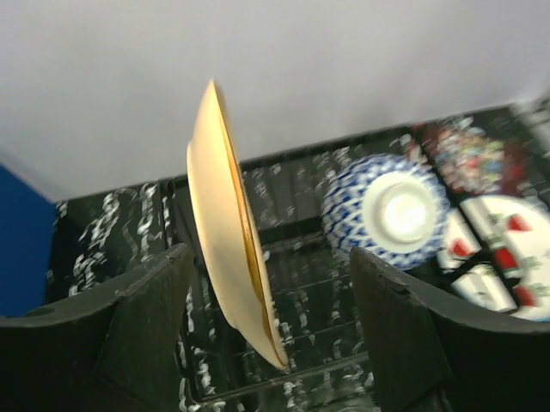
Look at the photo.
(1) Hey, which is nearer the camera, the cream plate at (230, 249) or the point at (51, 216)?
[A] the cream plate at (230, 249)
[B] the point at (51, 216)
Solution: [A] the cream plate at (230, 249)
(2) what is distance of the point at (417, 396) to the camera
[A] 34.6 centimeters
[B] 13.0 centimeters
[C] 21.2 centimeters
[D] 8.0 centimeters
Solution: [D] 8.0 centimeters
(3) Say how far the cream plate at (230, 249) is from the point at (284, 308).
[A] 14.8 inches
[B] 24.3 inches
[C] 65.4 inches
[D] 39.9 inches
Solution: [A] 14.8 inches
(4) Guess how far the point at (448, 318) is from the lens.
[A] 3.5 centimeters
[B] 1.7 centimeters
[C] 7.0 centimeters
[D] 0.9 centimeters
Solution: [C] 7.0 centimeters
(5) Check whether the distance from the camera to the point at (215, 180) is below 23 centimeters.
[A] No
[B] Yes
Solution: [B] Yes
